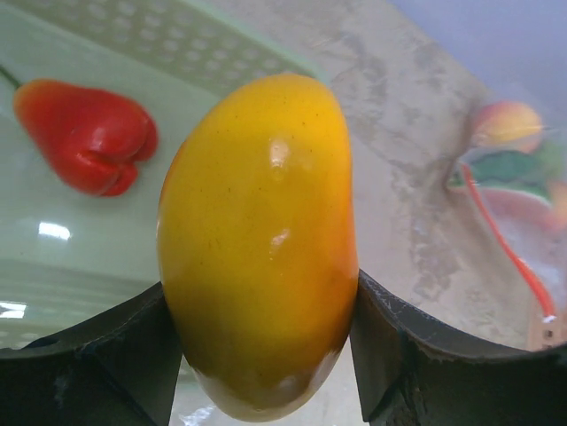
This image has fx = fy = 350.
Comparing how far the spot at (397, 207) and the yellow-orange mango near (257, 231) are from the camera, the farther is the spot at (397, 207).
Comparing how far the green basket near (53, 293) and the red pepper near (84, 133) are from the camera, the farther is the green basket.
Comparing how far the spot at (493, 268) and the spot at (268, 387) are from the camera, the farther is the spot at (493, 268).
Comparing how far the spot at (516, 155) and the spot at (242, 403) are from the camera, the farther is the spot at (516, 155).
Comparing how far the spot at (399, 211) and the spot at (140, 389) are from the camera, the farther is the spot at (399, 211).
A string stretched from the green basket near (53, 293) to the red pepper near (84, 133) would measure 10.7 cm.
